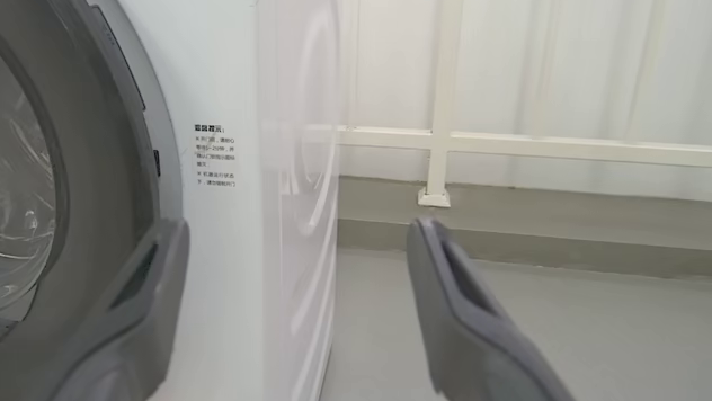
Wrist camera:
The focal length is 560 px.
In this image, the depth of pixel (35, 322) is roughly 1.4 ft.
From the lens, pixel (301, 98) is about 1.6 ft away.
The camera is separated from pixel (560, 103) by 4.2 ft.
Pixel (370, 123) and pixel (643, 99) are 1.9 ft apart.
